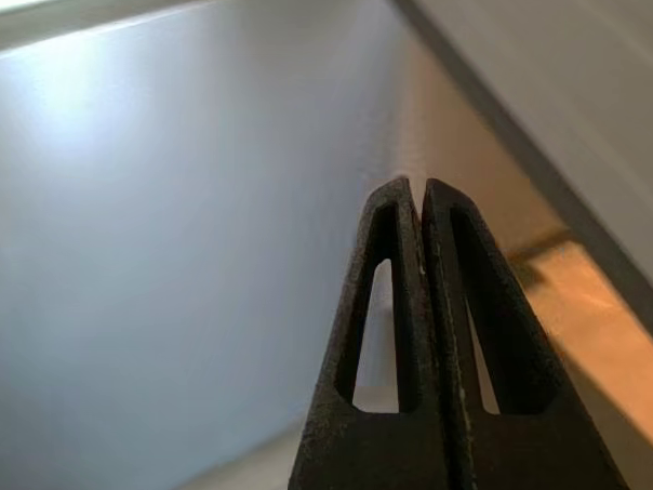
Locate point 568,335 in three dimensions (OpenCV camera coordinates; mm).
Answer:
(442, 166, 1256)

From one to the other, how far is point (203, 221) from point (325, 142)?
15.6 cm

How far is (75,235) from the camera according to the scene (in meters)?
0.675

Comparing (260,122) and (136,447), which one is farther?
(136,447)

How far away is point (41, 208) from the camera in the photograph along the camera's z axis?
2.093 feet

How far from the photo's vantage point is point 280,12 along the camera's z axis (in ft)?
2.043

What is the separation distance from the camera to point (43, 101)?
572mm

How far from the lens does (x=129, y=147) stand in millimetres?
639

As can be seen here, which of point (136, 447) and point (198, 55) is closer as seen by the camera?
point (198, 55)

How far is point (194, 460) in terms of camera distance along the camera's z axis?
41.40 inches

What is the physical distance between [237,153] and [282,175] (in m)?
0.070

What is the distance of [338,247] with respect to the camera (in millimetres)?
879

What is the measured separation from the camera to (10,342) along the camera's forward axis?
2.373 ft

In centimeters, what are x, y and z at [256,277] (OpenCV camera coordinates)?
(-8.4, 3.8, 84.7)

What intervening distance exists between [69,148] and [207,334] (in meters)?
0.333

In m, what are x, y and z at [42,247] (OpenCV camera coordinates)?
(-0.266, 0.002, 0.665)

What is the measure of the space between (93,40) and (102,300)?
0.295 meters

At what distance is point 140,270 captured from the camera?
74.4cm

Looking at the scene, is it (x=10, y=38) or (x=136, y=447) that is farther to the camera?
(x=136, y=447)

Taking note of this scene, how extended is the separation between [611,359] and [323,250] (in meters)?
0.650

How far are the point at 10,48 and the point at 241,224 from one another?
12.23 inches
